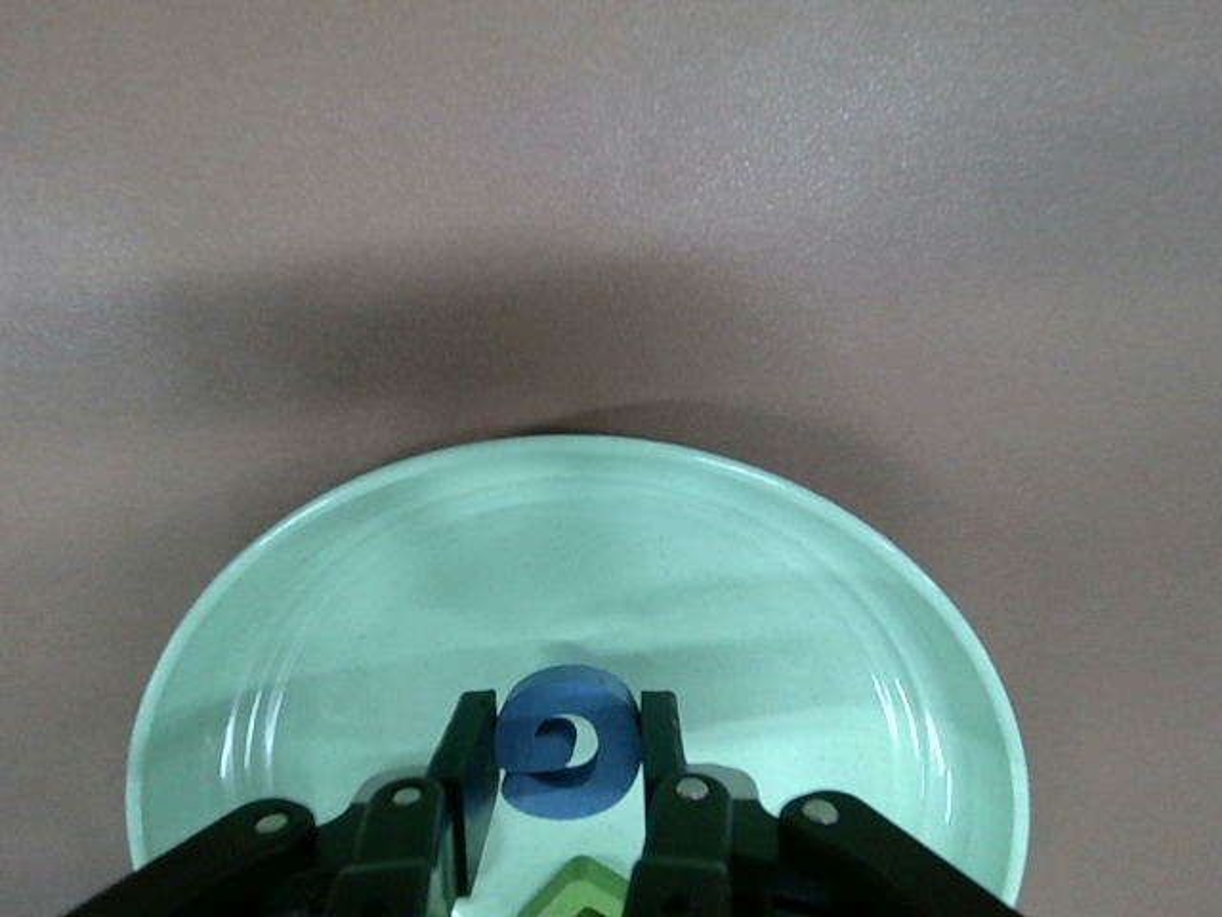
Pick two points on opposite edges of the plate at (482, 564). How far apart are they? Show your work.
Physical size ≈ 16.7 cm
Edge pixels: (170, 642), (998, 676)
Apparent size = sqrt((998 - 170)^2 + (676 - 642)^2) = 829 px
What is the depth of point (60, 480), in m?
0.167
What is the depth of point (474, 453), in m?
0.136
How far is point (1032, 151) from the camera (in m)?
0.146
